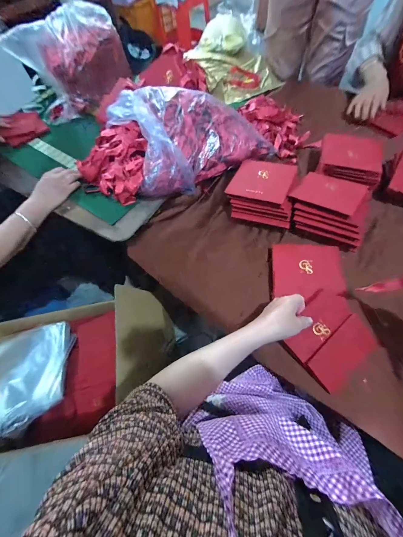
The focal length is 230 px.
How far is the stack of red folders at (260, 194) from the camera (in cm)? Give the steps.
Edges: (225, 193), (290, 201)
Physical size ≈ 16.6 cm
Size in pixels = sqrt((290 - 225)^2 + (201 - 193)^2) = 65 px
Distance = focal length * physical size / size in pixels = 230 * 16.6 / 65 = 58.7 cm
